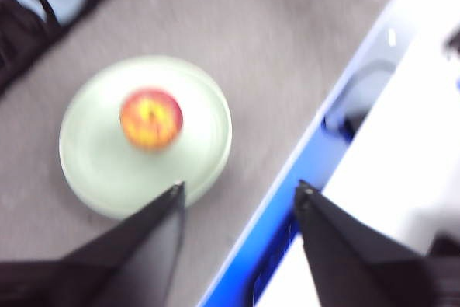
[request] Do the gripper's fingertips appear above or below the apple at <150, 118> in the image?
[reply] below
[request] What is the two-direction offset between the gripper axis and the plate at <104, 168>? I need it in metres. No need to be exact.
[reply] left 0.16 m; down 0.13 m
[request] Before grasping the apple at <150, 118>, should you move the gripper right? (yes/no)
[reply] no
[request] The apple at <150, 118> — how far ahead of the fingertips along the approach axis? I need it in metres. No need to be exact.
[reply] about 0.25 m
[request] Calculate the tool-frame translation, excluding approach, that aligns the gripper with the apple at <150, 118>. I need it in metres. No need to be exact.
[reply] left 0.10 m; down 0.06 m
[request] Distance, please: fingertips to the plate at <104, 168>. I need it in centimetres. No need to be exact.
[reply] about 33 cm
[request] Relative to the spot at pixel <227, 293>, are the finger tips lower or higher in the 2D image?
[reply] higher
